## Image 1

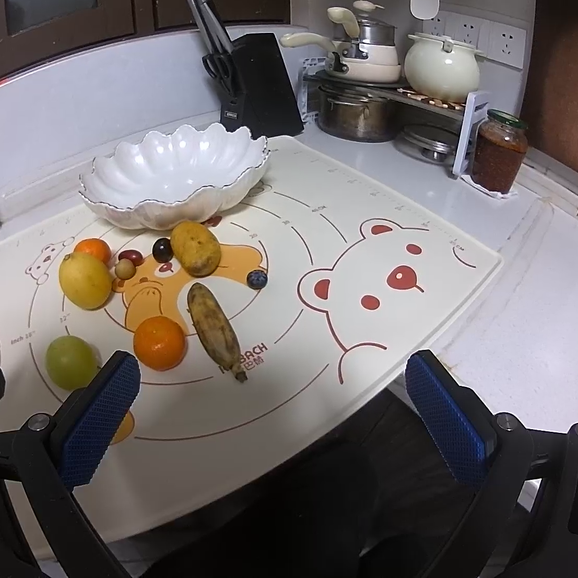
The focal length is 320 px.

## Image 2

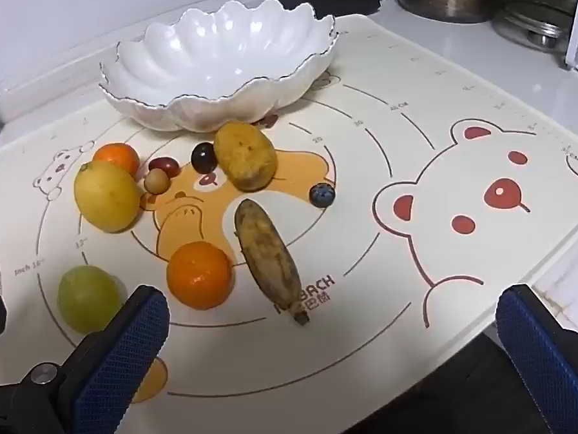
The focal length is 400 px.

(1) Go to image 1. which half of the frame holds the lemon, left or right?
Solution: Left.
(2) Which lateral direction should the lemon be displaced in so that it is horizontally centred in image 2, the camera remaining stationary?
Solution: Right.
